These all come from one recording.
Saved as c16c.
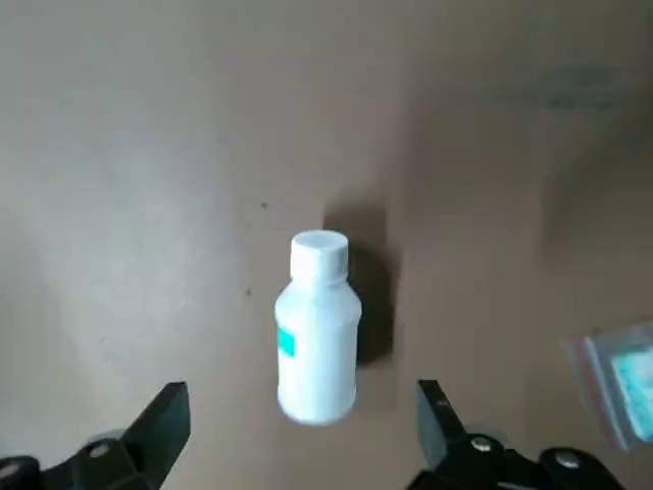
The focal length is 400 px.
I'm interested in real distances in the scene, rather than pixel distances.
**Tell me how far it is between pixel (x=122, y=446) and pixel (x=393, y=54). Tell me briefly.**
7.2 inches

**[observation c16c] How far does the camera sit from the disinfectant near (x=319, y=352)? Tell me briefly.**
7.9 inches or so.

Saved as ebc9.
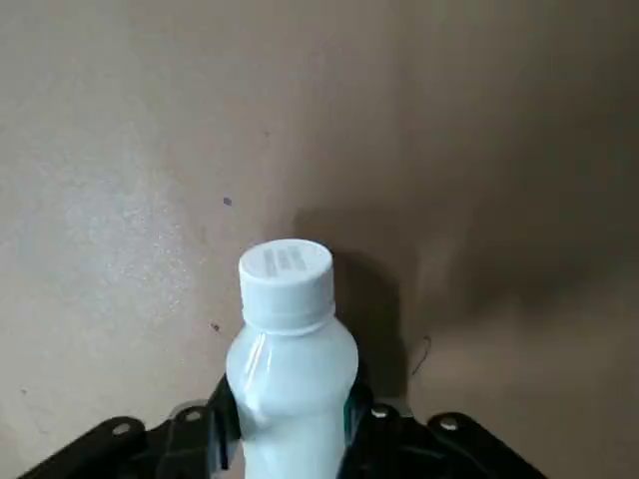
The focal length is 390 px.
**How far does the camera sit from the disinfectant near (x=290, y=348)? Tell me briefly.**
Estimated at 4.5 inches.

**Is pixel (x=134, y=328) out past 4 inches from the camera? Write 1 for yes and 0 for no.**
1

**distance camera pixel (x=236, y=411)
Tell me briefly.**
5.0 inches, roughly.

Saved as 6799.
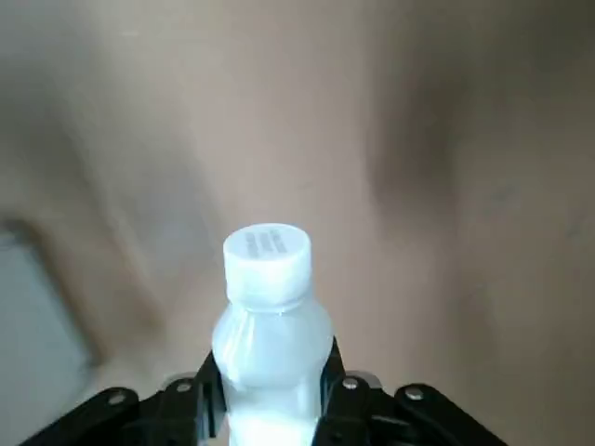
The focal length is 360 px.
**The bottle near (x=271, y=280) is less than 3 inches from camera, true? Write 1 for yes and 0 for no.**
0

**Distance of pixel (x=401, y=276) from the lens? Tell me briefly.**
10.0 inches.

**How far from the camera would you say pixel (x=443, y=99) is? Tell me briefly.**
It's about 8.3 inches away.

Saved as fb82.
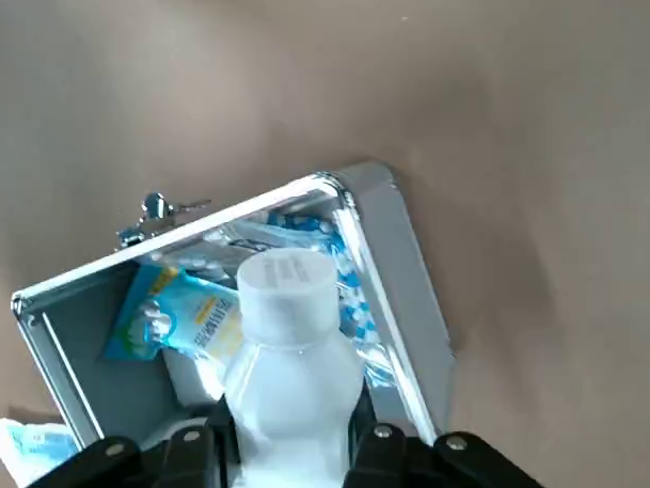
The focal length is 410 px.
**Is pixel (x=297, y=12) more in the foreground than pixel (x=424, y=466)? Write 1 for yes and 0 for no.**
0

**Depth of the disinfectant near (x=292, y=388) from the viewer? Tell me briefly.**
I'd say 4.5 inches.

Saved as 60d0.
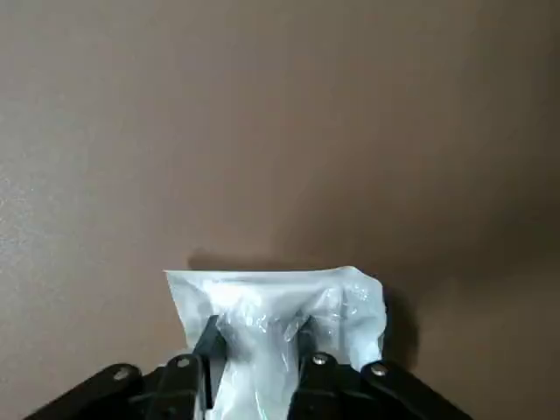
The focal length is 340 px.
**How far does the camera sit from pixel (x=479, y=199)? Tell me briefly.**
About 5.7 inches.

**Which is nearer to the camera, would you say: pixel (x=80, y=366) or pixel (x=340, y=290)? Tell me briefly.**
That would be pixel (x=340, y=290).

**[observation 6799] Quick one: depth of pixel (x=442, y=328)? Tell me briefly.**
That's 10.5 inches.

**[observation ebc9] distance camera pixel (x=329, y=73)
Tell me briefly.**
Close to 4.5 inches.

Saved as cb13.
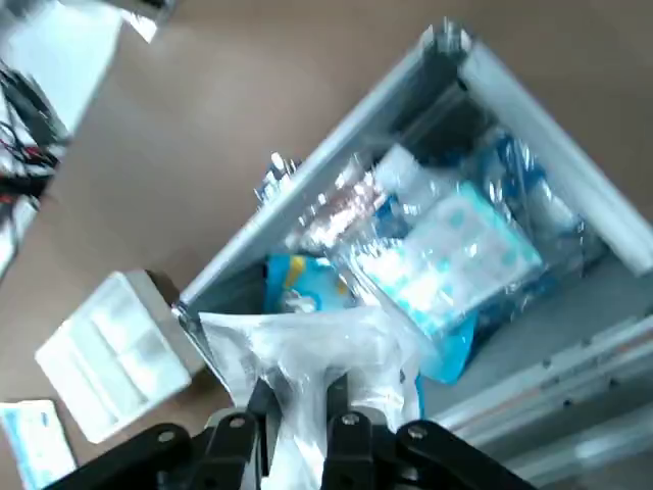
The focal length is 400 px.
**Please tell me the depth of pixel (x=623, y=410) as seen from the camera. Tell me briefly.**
Estimated at 6.5 inches.

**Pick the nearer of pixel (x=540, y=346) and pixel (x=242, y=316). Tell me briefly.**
Pixel (x=242, y=316) is closest.

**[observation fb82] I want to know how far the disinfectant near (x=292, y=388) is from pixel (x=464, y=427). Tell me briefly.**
Best guess: 10.0 inches.

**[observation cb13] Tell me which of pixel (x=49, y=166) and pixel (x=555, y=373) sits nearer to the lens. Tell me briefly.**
Going with pixel (x=555, y=373).

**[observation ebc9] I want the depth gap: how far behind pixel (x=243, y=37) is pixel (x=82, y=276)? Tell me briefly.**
My estimate is 1.7 inches.

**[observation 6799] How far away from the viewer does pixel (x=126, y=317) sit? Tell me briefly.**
The camera is 11.6 inches from pixel (x=126, y=317).

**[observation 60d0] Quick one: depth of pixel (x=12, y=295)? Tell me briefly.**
Looks like 6.1 inches.

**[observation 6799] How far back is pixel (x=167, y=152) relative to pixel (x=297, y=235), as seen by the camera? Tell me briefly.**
The gap is 4.7 inches.

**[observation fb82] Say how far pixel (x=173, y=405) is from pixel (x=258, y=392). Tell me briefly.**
Straight line: 11.2 inches.

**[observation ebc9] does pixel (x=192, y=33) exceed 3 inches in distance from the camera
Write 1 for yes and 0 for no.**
1

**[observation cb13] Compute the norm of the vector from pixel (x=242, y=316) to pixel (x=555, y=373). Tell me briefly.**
~5.9 inches

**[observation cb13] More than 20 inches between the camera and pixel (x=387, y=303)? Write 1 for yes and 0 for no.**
0

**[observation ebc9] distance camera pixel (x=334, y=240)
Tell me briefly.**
Around 5.4 inches.

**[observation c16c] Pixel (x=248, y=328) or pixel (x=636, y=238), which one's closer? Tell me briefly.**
Looks like pixel (x=636, y=238).

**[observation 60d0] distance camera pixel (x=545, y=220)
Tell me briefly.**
Pixel (x=545, y=220) sits about 5.8 inches away.

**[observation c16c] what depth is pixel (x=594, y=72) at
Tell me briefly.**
I'd say 6.9 inches.

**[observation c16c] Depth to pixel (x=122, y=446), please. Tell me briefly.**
The depth is 3.9 inches.

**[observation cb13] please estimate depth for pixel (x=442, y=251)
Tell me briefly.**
It's about 9.6 inches away.

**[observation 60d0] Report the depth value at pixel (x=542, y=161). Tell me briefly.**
I'd estimate 5.6 inches.

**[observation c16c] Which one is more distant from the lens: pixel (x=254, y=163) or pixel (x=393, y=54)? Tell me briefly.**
Probably pixel (x=254, y=163).

